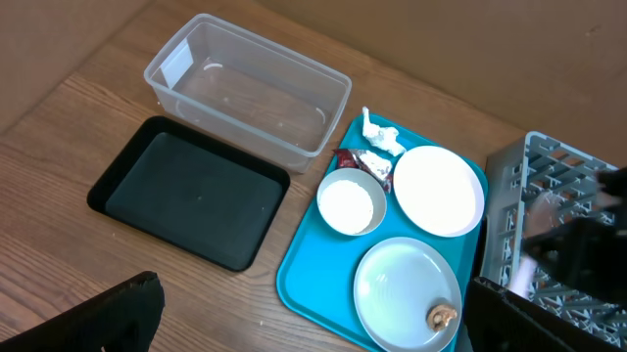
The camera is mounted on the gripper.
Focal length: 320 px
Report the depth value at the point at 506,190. 58.0 centimeters
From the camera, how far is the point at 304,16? 74.1 centimeters
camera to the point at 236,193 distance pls 55.1 centimeters
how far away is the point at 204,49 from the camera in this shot 63.1 centimeters
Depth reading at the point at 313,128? 63.6 centimeters
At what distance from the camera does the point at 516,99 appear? 68.1 centimeters
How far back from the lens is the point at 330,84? 59.8 centimeters
